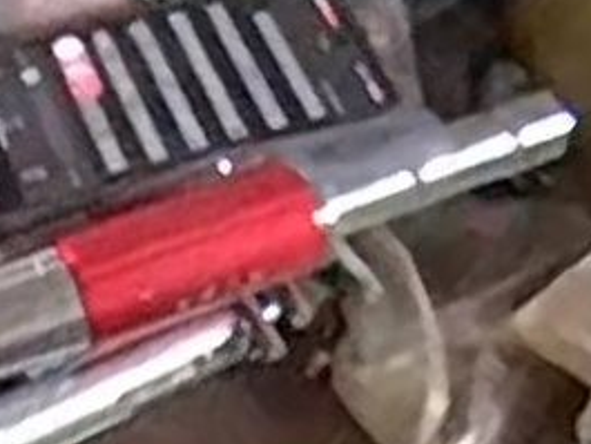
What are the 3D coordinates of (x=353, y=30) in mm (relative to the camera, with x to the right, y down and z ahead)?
(20, -69, 583)

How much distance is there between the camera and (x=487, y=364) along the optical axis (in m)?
0.545

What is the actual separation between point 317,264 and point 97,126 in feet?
0.290

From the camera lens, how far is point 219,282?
519 millimetres

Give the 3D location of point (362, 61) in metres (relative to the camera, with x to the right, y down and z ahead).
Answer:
(0.023, -0.056, 0.573)

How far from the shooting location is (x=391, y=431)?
20.74 inches

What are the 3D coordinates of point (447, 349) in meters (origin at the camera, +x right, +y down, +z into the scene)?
(0.050, 0.043, 0.546)

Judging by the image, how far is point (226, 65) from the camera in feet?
1.880

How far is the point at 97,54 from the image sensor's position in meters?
0.567

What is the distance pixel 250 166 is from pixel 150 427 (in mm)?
93

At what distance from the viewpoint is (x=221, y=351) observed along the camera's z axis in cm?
54.5

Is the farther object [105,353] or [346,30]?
[346,30]

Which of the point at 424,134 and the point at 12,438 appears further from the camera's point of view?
the point at 424,134

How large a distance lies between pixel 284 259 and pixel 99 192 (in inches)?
2.56

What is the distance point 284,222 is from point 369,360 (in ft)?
0.181

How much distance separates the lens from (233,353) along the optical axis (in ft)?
1.793

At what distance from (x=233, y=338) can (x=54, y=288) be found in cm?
6.9

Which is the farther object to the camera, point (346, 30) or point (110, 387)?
point (346, 30)

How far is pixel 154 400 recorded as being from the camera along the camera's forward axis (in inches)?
21.07

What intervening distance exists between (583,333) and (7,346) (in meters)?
0.187

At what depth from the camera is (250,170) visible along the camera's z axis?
53.5 cm
